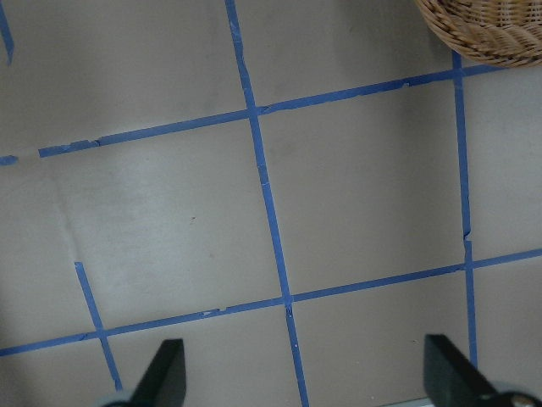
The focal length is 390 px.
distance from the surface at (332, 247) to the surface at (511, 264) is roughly 9.2 inches
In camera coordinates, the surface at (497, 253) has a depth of 19.7 inches.
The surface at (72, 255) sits 18.9 inches from the camera.
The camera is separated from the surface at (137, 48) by 16.7 inches.
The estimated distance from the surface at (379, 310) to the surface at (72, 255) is 15.5 inches.
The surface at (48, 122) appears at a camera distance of 17.3 inches.
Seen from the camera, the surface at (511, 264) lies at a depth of 19.9 inches.
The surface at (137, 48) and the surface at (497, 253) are 19.5 inches apart.
